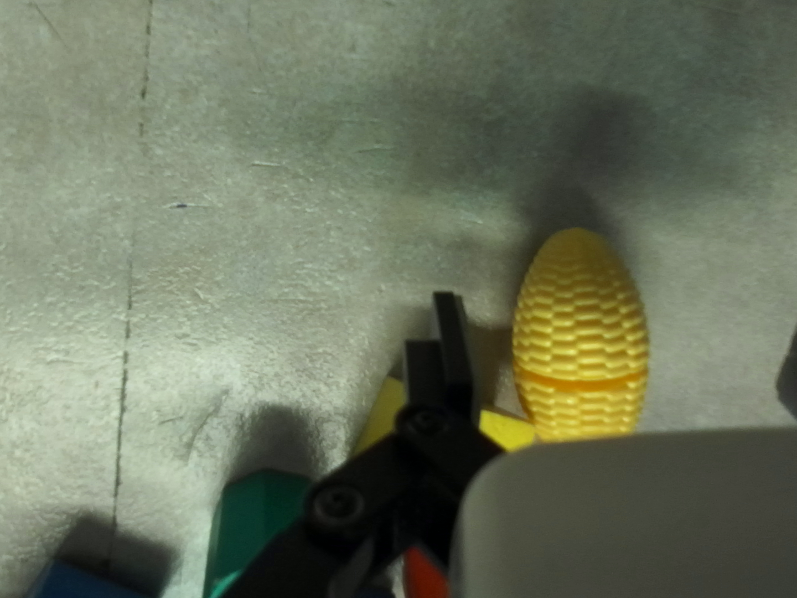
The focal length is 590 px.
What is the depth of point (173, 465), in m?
0.188
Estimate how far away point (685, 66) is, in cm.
17.1
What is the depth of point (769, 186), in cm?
18.9
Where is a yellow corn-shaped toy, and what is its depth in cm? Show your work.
Location: (580, 321)
Edge pixels: (511, 338), (647, 329)
Size in the image = √((647 - 511)² + (338 - 329)²) = 136 px
True size ≈ 3.6 cm
Depth = focal length · true size / size in the image = 590 · 3.6 / 136 = 15.6 cm
